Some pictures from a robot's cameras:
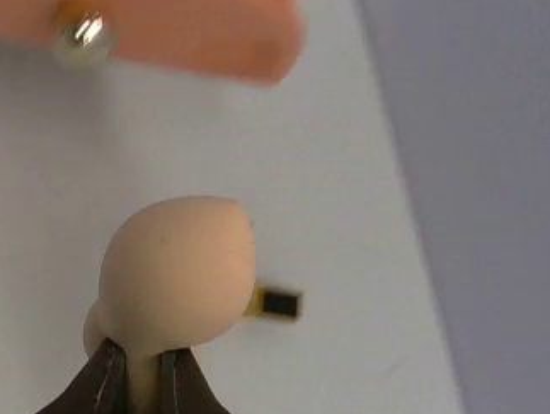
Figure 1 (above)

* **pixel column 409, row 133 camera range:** 598 millimetres.
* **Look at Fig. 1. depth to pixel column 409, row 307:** 591 millimetres.
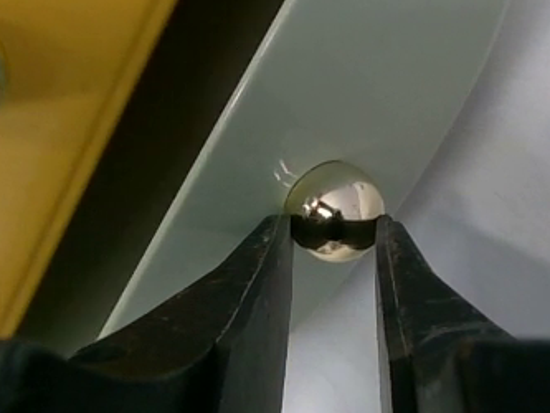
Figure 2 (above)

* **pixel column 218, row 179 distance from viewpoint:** 134 millimetres.
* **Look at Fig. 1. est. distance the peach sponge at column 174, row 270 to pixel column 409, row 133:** 491 millimetres.
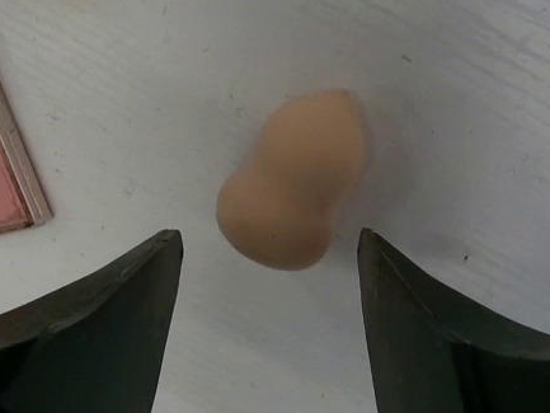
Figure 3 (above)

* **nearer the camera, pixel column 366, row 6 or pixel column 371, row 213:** Pixel column 366, row 6.
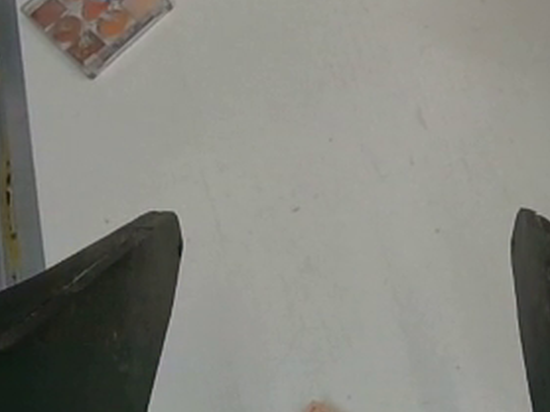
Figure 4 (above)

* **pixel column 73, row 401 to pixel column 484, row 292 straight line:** 273 millimetres.
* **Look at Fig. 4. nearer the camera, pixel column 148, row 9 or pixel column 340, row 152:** Pixel column 340, row 152.
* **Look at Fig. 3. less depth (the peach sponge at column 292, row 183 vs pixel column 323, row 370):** The peach sponge at column 292, row 183.
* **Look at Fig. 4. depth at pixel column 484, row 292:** 350 millimetres.
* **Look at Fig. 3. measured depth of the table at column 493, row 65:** 143 millimetres.
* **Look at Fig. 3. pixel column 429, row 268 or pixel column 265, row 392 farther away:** Pixel column 265, row 392.
